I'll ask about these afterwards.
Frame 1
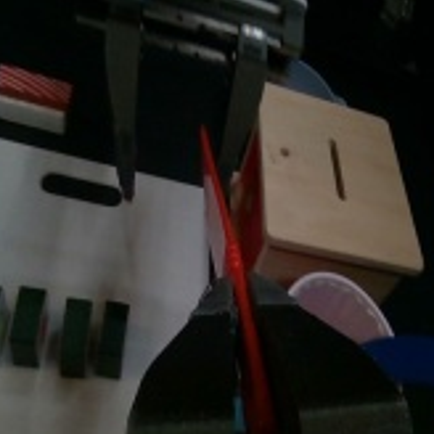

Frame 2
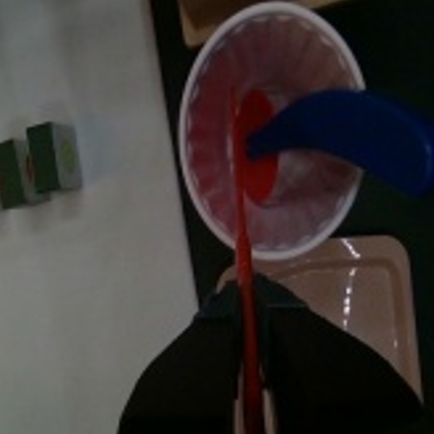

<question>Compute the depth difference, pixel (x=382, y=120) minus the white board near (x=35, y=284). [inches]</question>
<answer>Approx. -6.9 inches</answer>
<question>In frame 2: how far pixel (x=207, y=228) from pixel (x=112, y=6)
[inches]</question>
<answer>Approx. 6.1 inches</answer>
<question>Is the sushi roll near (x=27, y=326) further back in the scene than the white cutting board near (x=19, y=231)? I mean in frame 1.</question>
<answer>No</answer>
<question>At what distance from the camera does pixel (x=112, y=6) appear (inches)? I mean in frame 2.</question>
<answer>Approx. 13.5 inches</answer>
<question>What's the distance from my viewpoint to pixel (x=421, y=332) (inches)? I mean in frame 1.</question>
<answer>Approx. 19.2 inches</answer>
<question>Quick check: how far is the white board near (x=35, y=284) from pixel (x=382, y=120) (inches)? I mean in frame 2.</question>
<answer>Approx. 11.8 inches</answer>
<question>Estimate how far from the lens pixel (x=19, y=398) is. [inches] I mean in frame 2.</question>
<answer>Approx. 14.4 inches</answer>
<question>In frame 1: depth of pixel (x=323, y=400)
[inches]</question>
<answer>Approx. 2.9 inches</answer>
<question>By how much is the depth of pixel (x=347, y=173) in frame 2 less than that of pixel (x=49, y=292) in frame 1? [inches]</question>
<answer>6.2 inches</answer>
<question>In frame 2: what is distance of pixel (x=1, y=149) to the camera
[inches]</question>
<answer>Approx. 12.6 inches</answer>
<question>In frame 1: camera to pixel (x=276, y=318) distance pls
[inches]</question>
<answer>Approx. 4.2 inches</answer>
